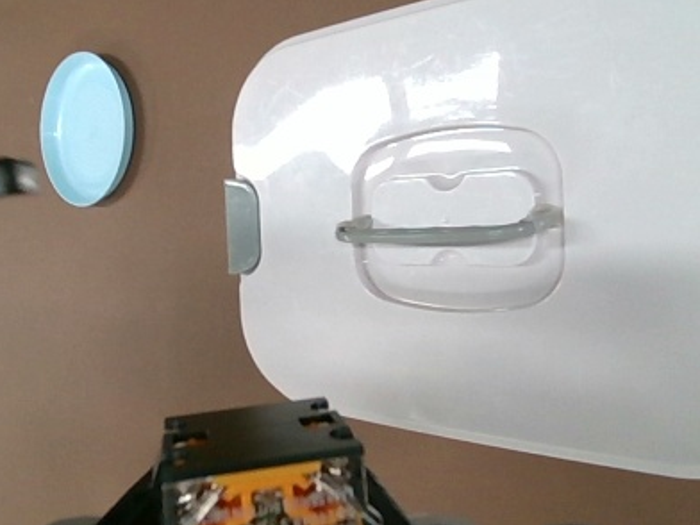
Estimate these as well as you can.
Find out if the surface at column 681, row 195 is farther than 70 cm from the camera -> nope
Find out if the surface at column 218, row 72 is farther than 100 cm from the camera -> nope
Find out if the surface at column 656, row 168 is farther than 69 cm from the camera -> nope
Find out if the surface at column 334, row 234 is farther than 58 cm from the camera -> nope
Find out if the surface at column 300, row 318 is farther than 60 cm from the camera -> nope
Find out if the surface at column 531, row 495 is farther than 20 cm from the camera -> yep
